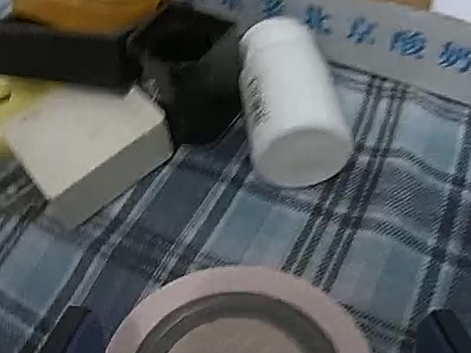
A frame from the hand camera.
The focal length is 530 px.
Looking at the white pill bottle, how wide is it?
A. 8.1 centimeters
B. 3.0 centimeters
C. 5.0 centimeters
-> B
